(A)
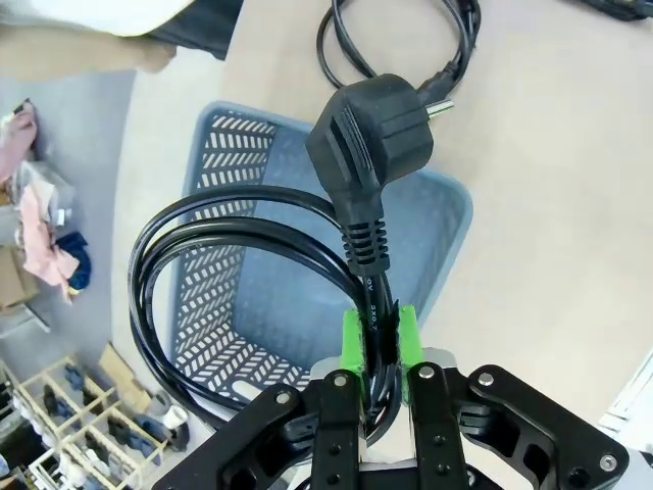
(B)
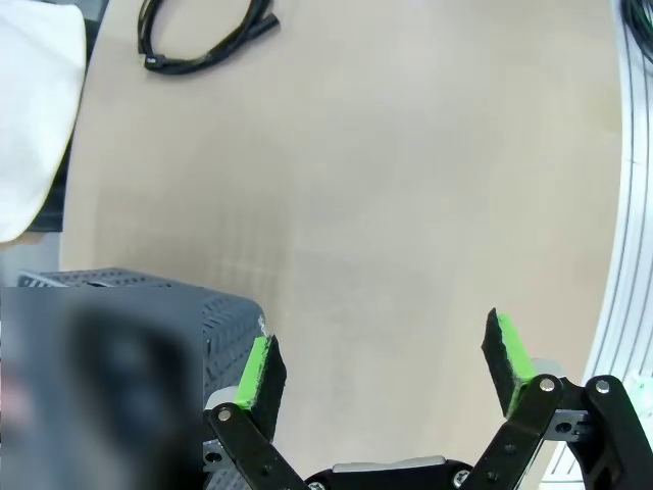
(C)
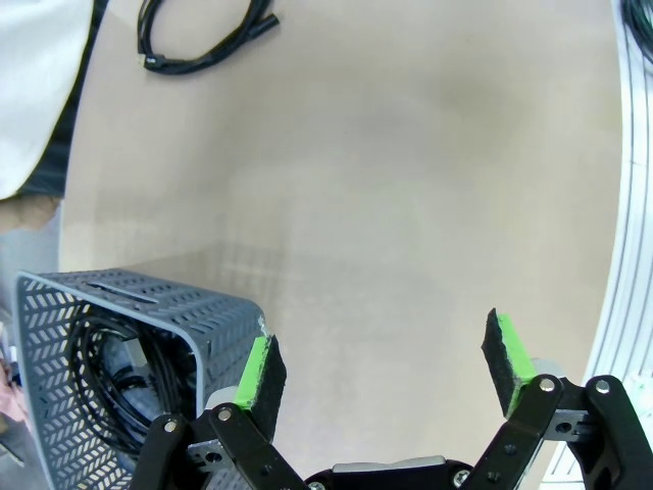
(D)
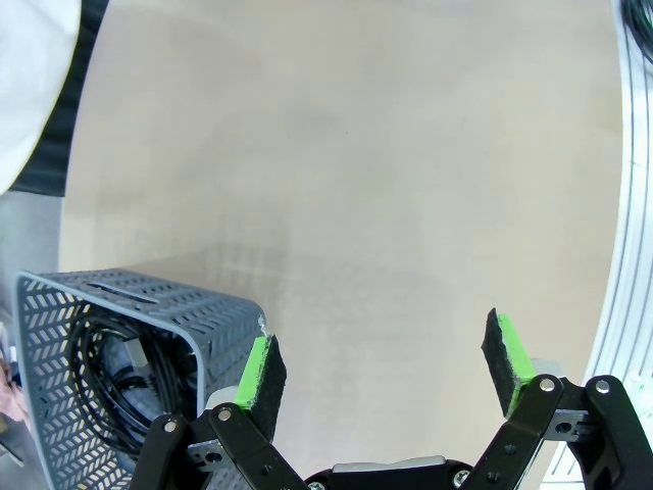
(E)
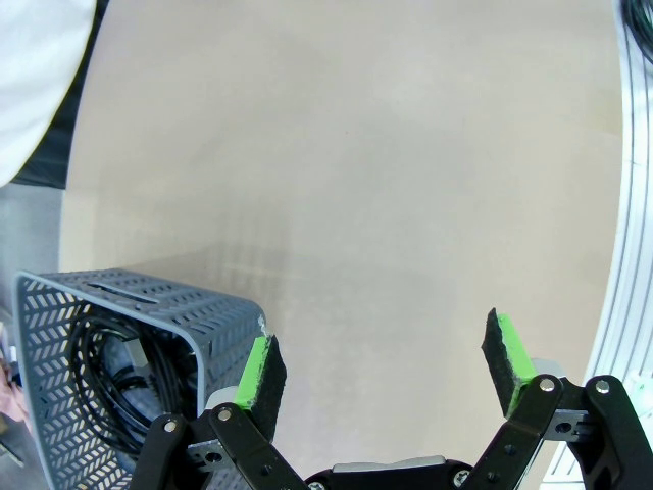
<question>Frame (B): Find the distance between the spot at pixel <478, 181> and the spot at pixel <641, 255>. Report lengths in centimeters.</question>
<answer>31.4 cm.</answer>
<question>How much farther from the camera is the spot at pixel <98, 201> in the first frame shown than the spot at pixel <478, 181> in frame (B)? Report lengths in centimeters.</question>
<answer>153.3 cm.</answer>
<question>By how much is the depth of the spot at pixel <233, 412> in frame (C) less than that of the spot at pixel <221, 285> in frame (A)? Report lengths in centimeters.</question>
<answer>33.2 cm.</answer>
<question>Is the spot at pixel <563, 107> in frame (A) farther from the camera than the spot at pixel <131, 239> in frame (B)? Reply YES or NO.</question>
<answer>NO.</answer>
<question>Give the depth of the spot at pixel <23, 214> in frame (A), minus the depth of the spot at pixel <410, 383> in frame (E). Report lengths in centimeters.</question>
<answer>137.0 cm.</answer>
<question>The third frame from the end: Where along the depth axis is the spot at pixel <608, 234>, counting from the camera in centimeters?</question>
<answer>26.0 cm.</answer>
